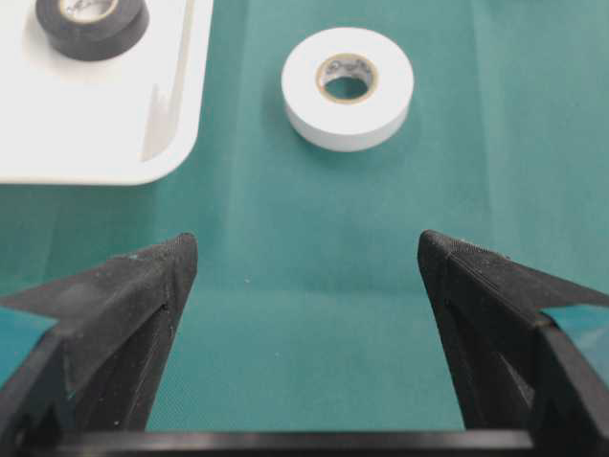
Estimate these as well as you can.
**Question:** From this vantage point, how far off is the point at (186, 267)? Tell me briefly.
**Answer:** About 15.7 centimetres from the camera.

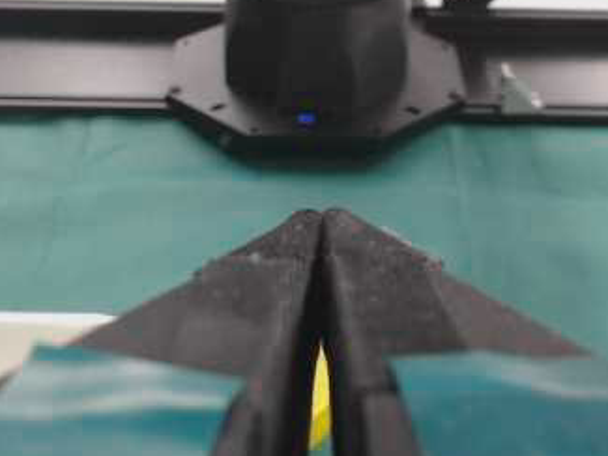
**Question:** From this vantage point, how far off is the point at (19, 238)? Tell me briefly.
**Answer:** About 71.0 centimetres from the camera.

